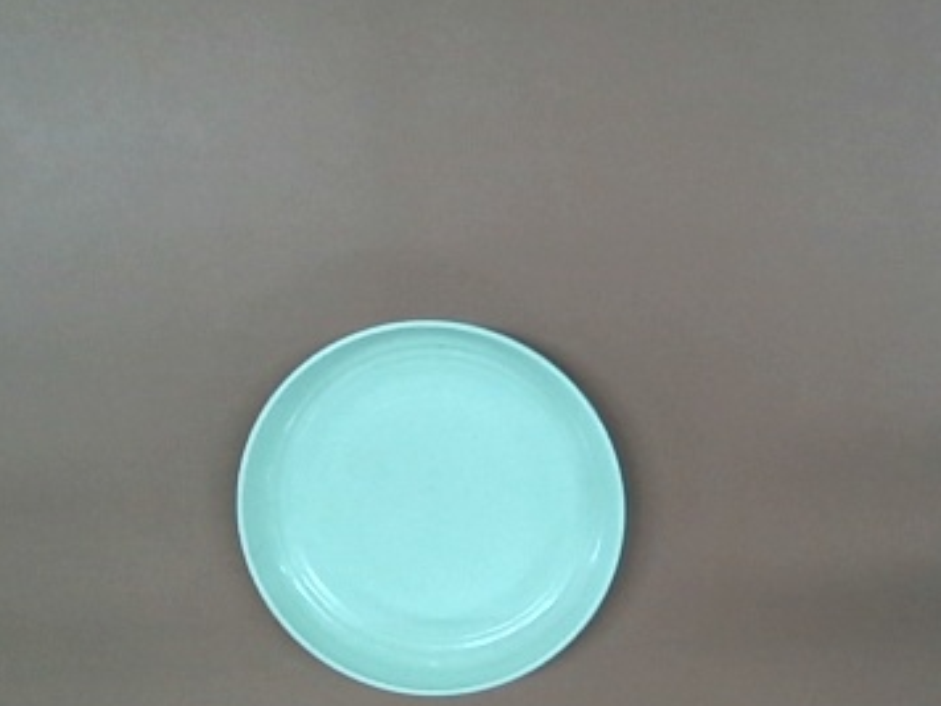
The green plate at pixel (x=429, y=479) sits 539 millimetres from the camera.
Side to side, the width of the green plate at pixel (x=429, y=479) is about 198 millimetres.
